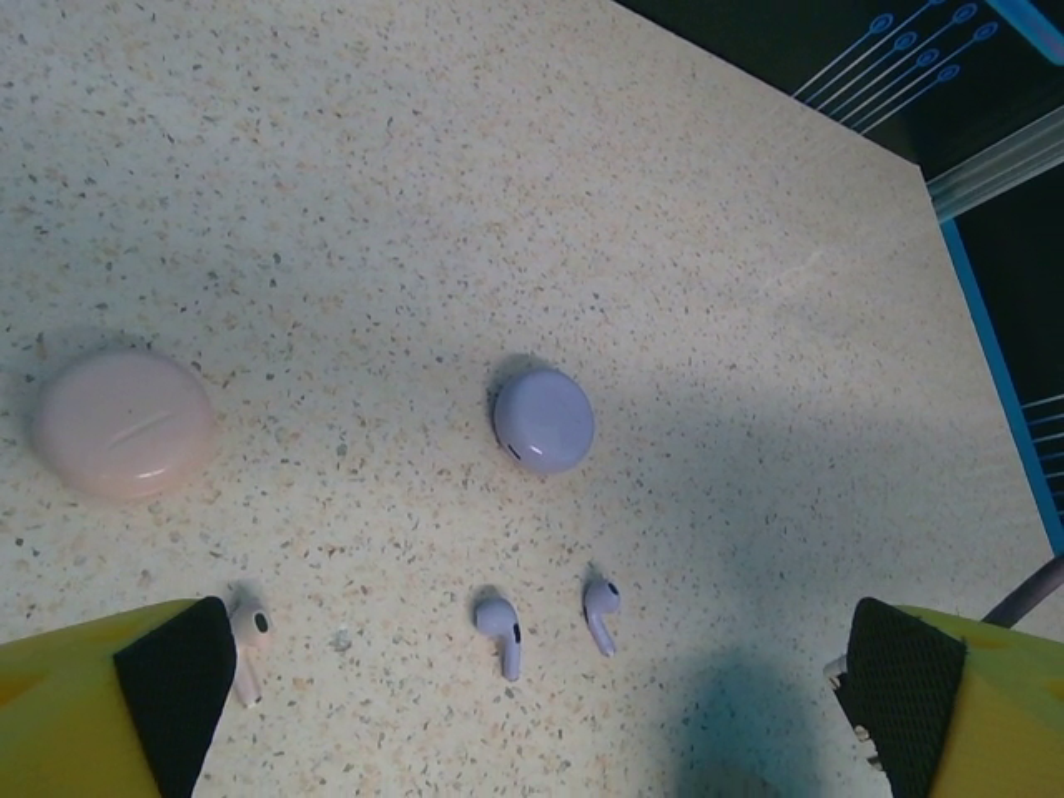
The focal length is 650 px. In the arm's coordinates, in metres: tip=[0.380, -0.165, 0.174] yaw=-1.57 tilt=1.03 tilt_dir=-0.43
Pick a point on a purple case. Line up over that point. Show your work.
Purple case: pixel (544, 421)
Where the gripper would land: (271, 660)
Error right in the picture ≈ 0.095 m
Error up in the picture ≈ 0.101 m
Picture right, in the arm's axes = (cos(yaw), sin(yaw)) = (cos(-1.57), sin(-1.57)) = (0.001, -1.000)
Picture up, in the arm's axes = (-sin(yaw), cos(yaw)) = (1.000, 0.001)
Move = error right * picture right + error up * picture up = 0.095 * (0.001, -1.000) + 0.101 * (1.000, 0.001) = (0.101, -0.095) m
New position = tip + move = (0.380, -0.165) + (0.101, -0.095) = (0.481, -0.260) m
Distance to move = sqrt(0.101^2 + (-0.095)^2) = 0.139 m
Already lined up (within 0.02 m)? 0.139 >= 0.02, so no
